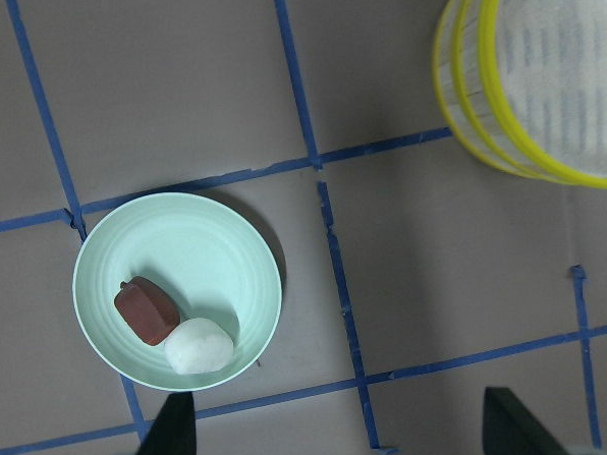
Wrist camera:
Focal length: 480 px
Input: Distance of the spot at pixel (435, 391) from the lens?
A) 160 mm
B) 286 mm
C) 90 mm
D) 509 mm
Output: D) 509 mm
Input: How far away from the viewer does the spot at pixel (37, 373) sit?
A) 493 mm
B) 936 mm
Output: A) 493 mm
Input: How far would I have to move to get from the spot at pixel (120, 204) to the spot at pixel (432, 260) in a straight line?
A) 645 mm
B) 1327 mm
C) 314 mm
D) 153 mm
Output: C) 314 mm
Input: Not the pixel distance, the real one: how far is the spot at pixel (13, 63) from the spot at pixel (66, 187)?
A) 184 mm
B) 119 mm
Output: B) 119 mm
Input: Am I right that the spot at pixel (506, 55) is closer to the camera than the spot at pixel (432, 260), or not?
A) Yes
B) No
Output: A) Yes
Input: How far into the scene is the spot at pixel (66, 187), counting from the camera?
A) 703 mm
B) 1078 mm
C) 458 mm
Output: C) 458 mm
